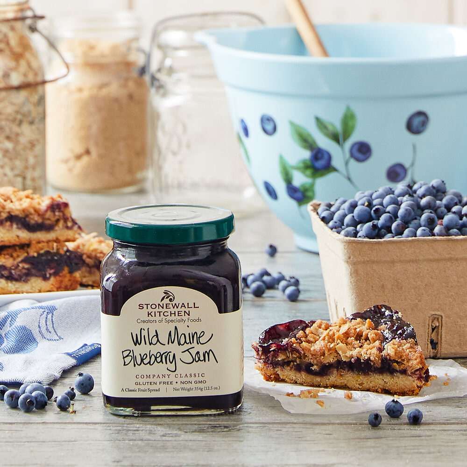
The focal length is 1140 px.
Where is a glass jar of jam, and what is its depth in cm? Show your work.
Pixel: (172, 313)
Endpoints: (170, 204), (173, 413)
Apparent size = √((173 - 170)² + (413 - 204)²) = 209 px
Actual size ≈ 10.6 cm
Distance = focal length × actual size / apparent size = 1140 × 10.6 / 209 = 57.8 cm
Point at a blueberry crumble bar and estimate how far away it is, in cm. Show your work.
Pixel: (345, 354)
Endpoints: (253, 348), (424, 358)
Apparent size = √((424 - 253)² + (358 - 348)²) = 171 px
Actual size ≈ 9.3 cm
Distance = focal length × actual size / apparent size = 1140 × 9.3 / 171 = 62.0 cm
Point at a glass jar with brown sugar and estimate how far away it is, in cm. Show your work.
Pixel: (99, 106)
Endpoints: (96, 192), (103, 12)
Apparent size = √((103 - 96)² + (192 - 12)²) = 180 px
Actual size ≈ 16.7 cm
Distance = focal length × actual size / apparent size = 1140 × 16.7 / 180 = 105.8 cm
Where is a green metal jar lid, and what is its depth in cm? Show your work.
Pixel: (169, 224)
Endpoints: (105, 225), (233, 223)
Apparent size = √((233 - 105)² + (225 - 223)²) = 128 px
Actual size ≈ 6.5 cm
Distance = focal length × actual size / apparent size = 1140 × 6.5 / 128 = 57.9 cm
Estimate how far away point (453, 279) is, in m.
0.655
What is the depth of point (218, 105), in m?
1.030
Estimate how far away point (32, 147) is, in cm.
94.8
